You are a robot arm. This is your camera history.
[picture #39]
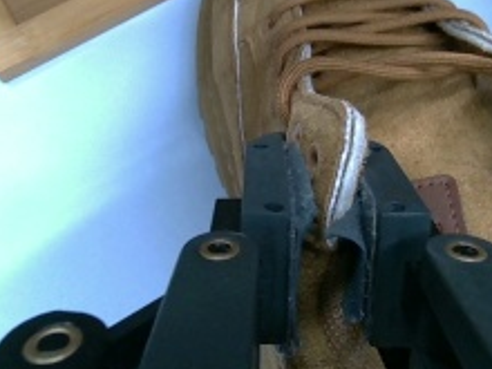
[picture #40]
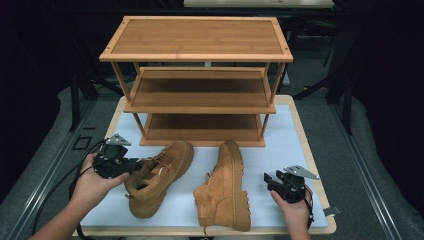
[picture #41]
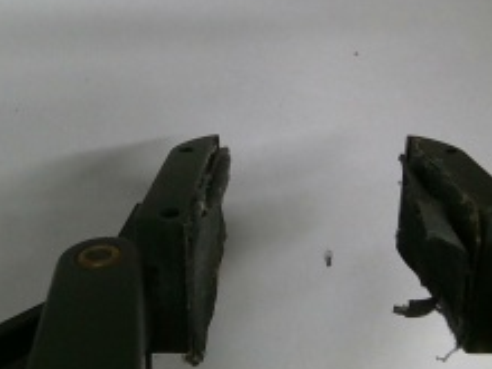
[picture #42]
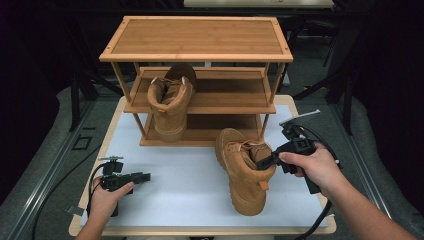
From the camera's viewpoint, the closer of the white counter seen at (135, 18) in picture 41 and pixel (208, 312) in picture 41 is pixel (208, 312) in picture 41.
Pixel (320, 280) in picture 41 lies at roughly 139 millimeters from the camera.
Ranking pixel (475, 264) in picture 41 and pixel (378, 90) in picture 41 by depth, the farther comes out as pixel (378, 90) in picture 41.
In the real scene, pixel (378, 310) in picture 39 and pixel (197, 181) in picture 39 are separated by 166 millimeters, point to point.
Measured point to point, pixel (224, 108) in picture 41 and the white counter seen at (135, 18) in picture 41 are 35 millimeters apart.
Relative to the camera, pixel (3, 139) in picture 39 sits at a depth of 248 millimeters.
